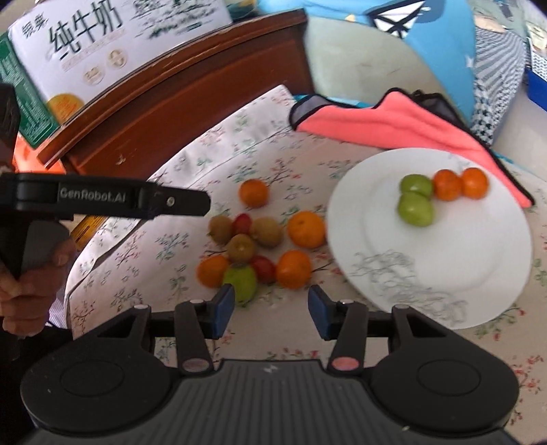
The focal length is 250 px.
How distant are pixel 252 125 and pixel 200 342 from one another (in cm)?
36.9

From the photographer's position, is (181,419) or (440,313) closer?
(181,419)

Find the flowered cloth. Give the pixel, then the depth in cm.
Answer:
(196, 171), 36.0 cm

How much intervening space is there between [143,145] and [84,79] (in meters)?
0.14

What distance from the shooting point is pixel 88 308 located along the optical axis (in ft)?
0.85

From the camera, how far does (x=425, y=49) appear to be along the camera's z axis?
22.5cm

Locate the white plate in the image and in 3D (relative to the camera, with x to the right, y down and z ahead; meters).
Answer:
[441, 260], at (0.140, 0.025, 0.173)

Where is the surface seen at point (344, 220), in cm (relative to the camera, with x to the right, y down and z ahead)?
(6.6, -0.9, 22.0)

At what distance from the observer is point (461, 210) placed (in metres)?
0.19

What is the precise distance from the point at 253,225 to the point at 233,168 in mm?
140

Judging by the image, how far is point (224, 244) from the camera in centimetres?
25.3

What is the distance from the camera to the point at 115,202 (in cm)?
11.5

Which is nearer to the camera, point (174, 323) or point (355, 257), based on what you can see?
point (174, 323)

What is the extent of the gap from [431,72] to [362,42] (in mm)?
123

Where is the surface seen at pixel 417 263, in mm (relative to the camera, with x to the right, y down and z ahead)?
(119, 26, 180)

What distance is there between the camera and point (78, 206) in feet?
0.32

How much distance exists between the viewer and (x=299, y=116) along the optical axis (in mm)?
373

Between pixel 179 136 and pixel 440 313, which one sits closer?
pixel 440 313

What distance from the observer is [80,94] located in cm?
23.7

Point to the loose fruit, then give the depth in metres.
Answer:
(264, 271), 0.208 metres
